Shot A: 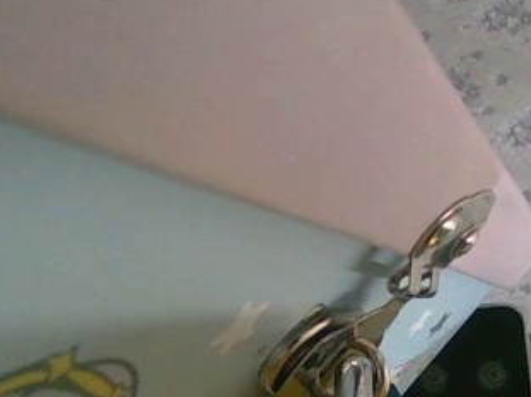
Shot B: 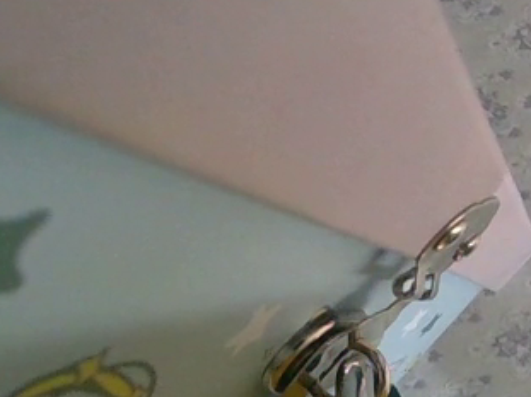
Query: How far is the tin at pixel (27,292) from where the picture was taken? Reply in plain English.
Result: The camera is separated from the tin at pixel (27,292) by 4.0cm.
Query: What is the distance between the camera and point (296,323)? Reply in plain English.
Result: From the lens, point (296,323) is about 6.8cm away.
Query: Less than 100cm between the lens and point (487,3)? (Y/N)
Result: Y
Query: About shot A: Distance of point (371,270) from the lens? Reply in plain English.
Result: The distance between the lens and point (371,270) is 7.5cm.
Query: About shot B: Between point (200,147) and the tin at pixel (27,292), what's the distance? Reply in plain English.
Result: The distance separating point (200,147) and the tin at pixel (27,292) is roughly 1.3cm.
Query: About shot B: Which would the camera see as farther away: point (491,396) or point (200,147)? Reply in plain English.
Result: Comparing point (200,147) and point (491,396), the more distant object is point (491,396).
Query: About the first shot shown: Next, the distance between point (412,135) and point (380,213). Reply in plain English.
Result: Point (380,213) lies at a distance from point (412,135) of about 0.8cm.
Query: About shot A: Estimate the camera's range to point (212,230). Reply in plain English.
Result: Point (212,230) appears at a camera distance of 5.1cm.
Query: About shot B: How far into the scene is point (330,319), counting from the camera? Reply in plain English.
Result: The camera's distance to point (330,319) comes out to 7.3cm.
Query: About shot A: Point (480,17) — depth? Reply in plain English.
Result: Seen from the camera, point (480,17) lies at a depth of 63.4cm.
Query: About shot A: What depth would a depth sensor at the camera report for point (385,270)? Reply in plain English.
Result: Along the camera's viewing axis, point (385,270) is 7.8cm out.
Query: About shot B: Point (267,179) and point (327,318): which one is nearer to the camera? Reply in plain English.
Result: Comparing point (267,179) and point (327,318), the smaller distance from the camera belongs to point (267,179).
